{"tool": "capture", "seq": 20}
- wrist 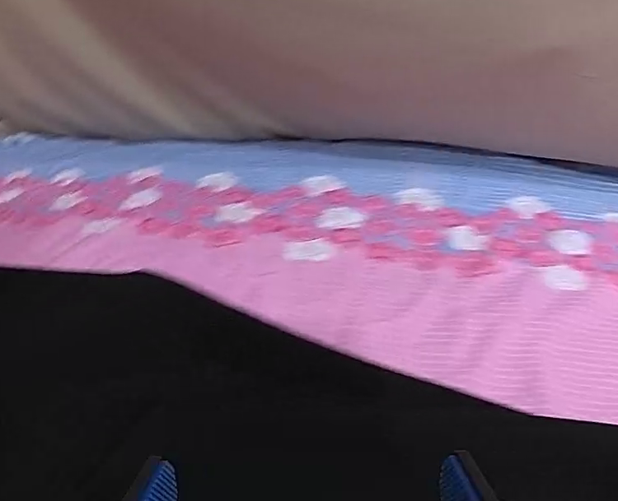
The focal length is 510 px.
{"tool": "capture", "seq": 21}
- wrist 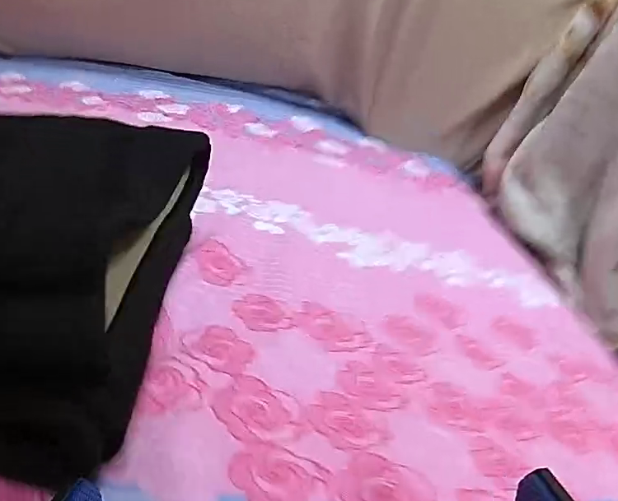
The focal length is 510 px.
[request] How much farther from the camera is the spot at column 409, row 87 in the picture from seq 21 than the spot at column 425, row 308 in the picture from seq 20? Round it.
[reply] 20 centimeters
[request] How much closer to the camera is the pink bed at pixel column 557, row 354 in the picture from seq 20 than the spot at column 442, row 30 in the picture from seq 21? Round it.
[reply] 20 centimeters
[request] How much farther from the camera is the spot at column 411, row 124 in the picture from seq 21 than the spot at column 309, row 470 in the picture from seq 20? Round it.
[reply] 33 centimeters
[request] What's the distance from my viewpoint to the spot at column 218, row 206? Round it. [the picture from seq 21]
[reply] 29 centimeters
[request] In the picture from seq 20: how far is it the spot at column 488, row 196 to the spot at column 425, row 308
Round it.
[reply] 17 centimeters
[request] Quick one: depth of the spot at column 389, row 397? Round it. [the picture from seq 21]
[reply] 19 centimeters
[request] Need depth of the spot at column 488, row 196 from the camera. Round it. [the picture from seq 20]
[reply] 43 centimeters
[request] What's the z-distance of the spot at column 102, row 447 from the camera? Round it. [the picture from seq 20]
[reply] 22 centimeters
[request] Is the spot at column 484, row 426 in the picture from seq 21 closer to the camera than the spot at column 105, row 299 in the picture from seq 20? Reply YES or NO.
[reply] YES
